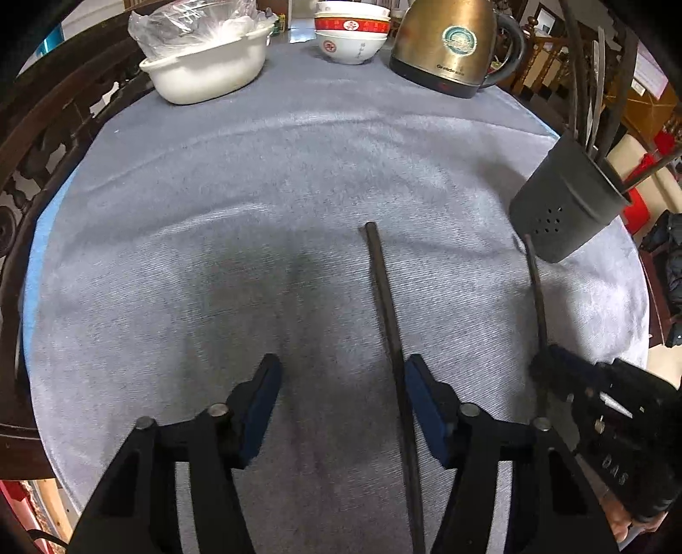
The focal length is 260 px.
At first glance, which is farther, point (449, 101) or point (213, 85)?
point (449, 101)

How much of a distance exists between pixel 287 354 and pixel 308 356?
0.011 metres

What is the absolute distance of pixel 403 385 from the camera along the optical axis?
0.430ft

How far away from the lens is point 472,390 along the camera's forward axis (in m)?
0.132

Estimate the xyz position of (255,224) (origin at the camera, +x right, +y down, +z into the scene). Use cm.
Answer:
(-5.4, -4.4, 15.9)

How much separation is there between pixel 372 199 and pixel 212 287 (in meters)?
0.122

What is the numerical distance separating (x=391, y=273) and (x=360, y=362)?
2.21 inches

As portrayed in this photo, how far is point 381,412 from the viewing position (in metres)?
0.125

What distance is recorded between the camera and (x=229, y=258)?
14.8cm

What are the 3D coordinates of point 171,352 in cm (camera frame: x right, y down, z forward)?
(-9.6, 3.4, 12.4)

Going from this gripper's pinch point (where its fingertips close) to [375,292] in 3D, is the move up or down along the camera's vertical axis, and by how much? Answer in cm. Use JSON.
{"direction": "up", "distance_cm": 3.5}

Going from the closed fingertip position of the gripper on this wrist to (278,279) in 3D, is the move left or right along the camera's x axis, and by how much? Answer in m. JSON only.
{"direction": "left", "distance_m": 0.035}

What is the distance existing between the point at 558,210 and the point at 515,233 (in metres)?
0.050

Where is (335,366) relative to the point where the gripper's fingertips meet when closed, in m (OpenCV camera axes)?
(-0.002, 0.003, 0.001)

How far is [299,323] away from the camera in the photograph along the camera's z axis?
13.9cm

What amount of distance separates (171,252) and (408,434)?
0.589ft

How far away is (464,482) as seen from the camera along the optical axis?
0.046m

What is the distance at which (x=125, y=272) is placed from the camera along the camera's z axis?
13.6 centimetres

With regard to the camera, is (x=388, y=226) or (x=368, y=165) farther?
(x=368, y=165)

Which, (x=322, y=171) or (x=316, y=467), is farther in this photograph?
(x=322, y=171)

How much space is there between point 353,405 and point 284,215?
123mm

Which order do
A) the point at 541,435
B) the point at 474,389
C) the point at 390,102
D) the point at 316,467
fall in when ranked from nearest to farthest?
1. the point at 541,435
2. the point at 316,467
3. the point at 474,389
4. the point at 390,102

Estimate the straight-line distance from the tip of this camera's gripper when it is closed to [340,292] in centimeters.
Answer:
3.9

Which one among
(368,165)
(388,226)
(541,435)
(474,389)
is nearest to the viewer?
(541,435)

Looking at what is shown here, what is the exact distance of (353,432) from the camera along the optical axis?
12.0 centimetres

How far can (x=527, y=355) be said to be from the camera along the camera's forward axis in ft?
0.470

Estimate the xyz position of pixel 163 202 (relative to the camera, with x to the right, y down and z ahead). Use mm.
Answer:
(-138, -70, 161)
